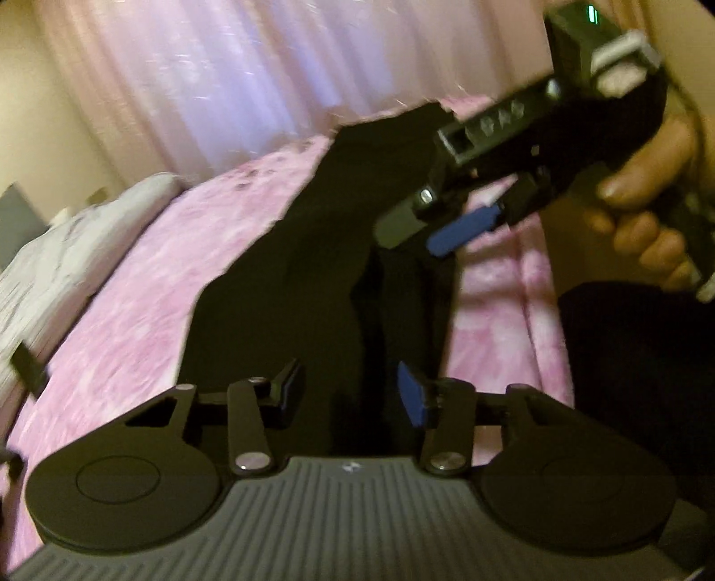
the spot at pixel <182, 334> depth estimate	0.400 meters
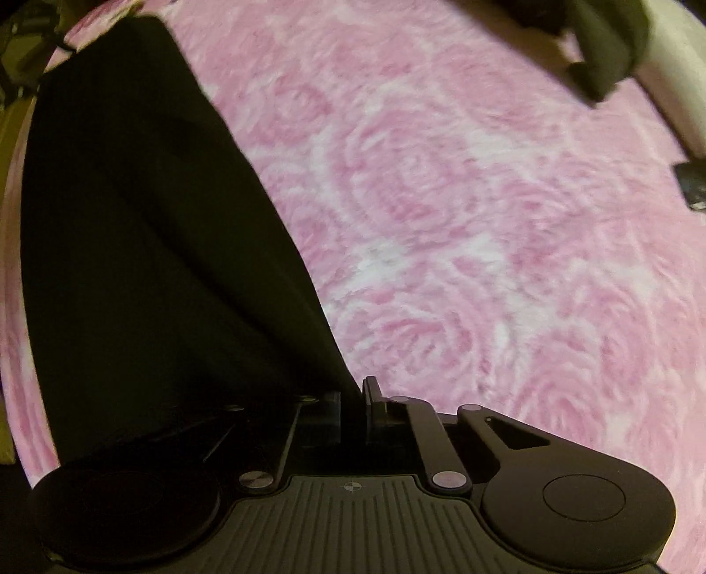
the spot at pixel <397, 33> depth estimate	0.296 meters
